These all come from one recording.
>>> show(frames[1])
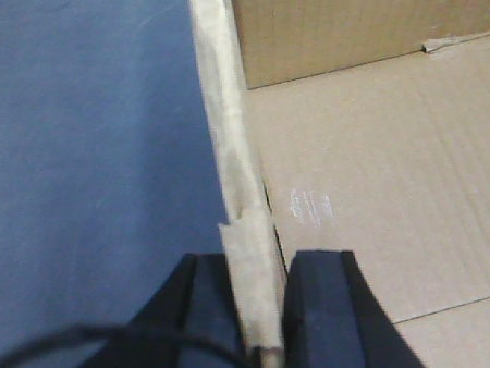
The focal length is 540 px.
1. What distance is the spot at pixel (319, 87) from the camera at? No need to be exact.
The depth is 33 cm.
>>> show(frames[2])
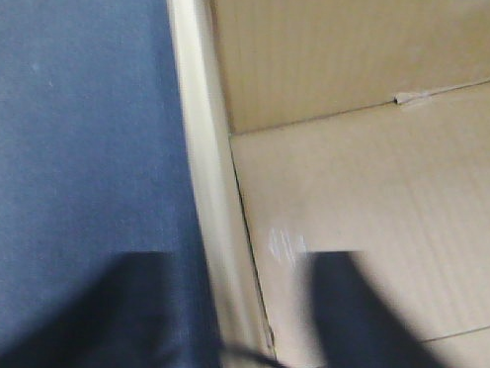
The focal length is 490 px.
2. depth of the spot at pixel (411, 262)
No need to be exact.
The camera is 29 cm from the spot at pixel (411, 262).
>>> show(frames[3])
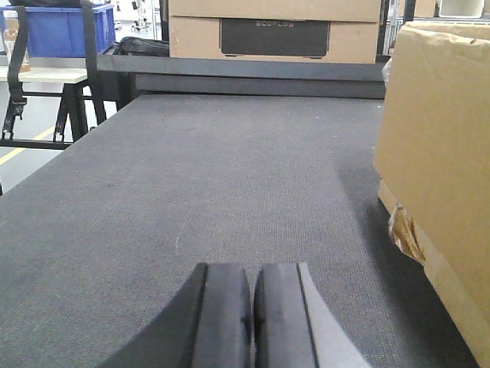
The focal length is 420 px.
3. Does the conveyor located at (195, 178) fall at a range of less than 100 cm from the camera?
Yes
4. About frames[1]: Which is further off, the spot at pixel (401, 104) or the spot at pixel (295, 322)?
The spot at pixel (401, 104) is the farther one.
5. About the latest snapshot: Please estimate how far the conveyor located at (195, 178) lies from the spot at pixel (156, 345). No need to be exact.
roughly 47 cm
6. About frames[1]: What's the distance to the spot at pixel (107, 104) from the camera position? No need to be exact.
Its depth is about 57 cm.
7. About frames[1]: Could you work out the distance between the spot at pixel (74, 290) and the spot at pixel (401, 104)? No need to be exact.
Looks like 31 cm.
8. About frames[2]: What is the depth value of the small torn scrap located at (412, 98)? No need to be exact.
It's about 33 cm away.
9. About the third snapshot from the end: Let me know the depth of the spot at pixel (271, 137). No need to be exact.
32 cm.
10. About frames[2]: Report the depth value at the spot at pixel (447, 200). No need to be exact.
It's roughly 31 cm from the lens.
